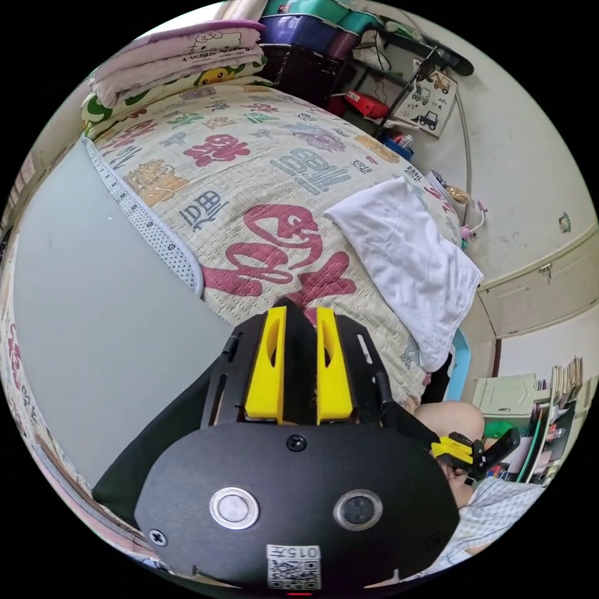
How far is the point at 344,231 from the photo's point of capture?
0.280 meters

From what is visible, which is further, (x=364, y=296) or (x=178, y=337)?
(x=364, y=296)

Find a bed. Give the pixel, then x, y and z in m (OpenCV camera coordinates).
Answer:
[156, 231], at (-0.233, -0.120, 0.209)

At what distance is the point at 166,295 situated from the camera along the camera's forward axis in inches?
7.63

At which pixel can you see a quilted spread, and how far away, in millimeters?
(262, 187), 298 millimeters

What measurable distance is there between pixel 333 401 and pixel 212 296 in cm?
21.8

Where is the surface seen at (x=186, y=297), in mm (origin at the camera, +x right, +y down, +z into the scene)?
(-150, -11, 202)

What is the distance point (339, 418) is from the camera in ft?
0.199

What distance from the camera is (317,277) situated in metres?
0.290

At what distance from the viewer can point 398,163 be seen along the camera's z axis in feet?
1.816

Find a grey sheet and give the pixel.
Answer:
(81, 312)

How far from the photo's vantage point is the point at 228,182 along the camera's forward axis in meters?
0.280

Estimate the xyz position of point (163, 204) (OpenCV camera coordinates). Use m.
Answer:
(-0.255, -0.187, 0.231)

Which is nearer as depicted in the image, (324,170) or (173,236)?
(173,236)

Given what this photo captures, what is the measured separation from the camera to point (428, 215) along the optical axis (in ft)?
1.315

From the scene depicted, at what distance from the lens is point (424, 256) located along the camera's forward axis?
0.320 m

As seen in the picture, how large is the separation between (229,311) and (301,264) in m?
0.135

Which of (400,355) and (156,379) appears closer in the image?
(156,379)

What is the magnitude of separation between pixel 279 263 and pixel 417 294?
287 mm

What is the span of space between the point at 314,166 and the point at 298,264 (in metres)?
0.300

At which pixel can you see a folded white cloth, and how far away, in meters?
(405, 256), 0.303 meters
